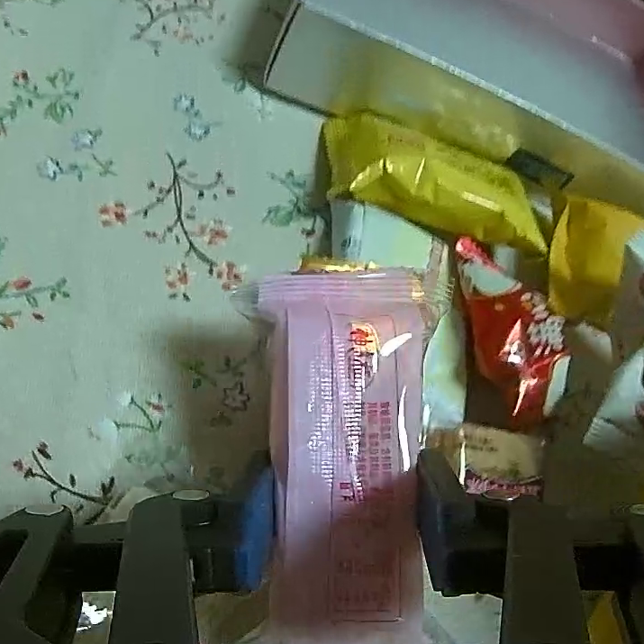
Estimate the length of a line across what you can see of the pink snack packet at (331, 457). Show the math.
True size ≈ 3.1 cm
Edge pixels: (271, 457), (415, 457)
Size in the image = 415 - 271 = 144 px
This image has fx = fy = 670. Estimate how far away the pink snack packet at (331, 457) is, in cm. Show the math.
Distance = focal length * true size / size in the image = 670 * 3.1 / 144 = 14.4 cm
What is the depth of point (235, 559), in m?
0.093
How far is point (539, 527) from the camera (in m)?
0.090
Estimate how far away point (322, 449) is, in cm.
14.0
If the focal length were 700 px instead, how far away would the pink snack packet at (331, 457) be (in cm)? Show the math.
Distance = focal length * true size / size in the image = 700 * 3.1 / 144 = 15.1 cm
